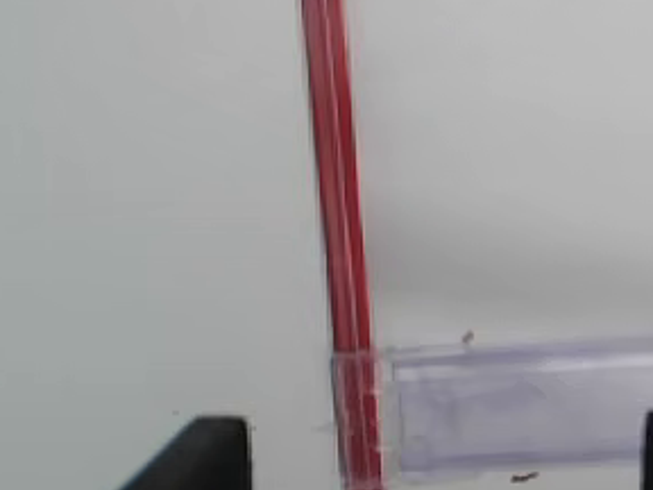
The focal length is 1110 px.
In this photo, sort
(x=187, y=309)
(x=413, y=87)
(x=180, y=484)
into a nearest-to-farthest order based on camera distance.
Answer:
(x=180, y=484), (x=413, y=87), (x=187, y=309)

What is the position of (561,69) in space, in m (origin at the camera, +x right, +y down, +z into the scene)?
(0.059, -0.044, 0.273)

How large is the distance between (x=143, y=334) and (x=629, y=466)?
0.447 ft

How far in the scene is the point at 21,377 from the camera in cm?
31.3

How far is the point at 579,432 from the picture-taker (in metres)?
0.296

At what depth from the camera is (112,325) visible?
306 millimetres

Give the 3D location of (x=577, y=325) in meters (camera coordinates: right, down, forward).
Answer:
(0.066, 0.021, 0.289)

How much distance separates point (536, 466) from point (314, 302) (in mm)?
76

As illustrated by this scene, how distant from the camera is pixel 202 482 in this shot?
102 mm

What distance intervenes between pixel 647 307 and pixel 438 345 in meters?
0.056

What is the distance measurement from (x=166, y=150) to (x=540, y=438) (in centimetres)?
12.6

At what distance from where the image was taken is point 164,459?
0.108 metres

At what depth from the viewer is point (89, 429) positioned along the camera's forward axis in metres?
0.315

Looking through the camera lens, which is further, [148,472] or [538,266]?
[538,266]

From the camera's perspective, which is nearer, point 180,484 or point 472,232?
point 180,484

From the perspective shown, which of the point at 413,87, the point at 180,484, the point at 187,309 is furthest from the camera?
the point at 187,309

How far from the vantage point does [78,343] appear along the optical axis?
1.012ft

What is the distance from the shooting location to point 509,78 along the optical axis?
0.275 meters

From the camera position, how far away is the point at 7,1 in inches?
11.33

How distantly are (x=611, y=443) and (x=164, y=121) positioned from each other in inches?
5.75

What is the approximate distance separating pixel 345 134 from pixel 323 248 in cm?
3.1

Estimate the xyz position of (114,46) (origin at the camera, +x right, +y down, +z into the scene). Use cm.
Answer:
(-5.3, -5.0, 28.7)
